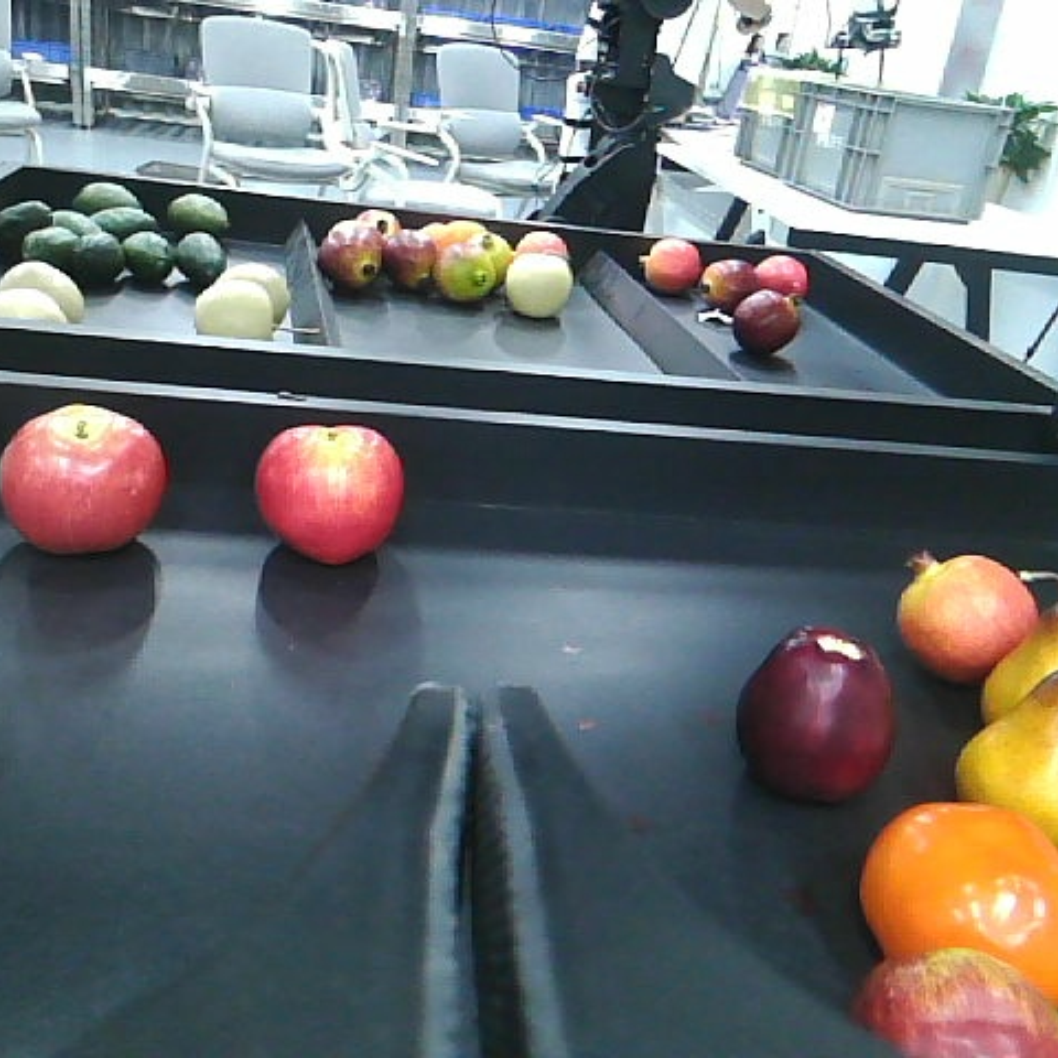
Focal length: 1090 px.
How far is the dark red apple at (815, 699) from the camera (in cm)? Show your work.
True size ≈ 8.6 cm
Edge pixels: (815, 627), (815, 801)
Apparent size = 801 - 627 = 174 px
Depth = focal length · true size / apparent size = 1090 · 8.6 / 174 = 53.9 cm
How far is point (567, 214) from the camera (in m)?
2.53
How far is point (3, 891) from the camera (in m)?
0.45
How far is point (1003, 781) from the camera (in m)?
0.53
